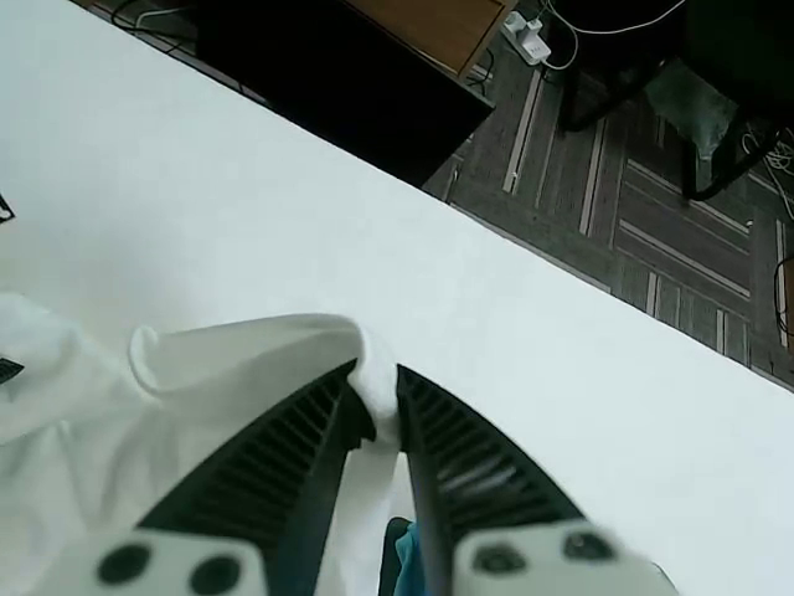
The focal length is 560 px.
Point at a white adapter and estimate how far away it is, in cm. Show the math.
Position in the image: (527, 27)
Opposite edges: (513, 48), (541, 27)
Size in pixels = sqrt((541 - 513)^2 + (48 - 27)^2) = 35 px
Real size ≈ 10.9 cm
Distance = focal length * real size / size in pixels = 560 * 10.9 / 35 = 174.4 cm
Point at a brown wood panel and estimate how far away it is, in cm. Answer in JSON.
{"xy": [433, 25], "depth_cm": 108.3}
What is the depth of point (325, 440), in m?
0.11
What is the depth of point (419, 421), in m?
0.11
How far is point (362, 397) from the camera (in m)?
0.13
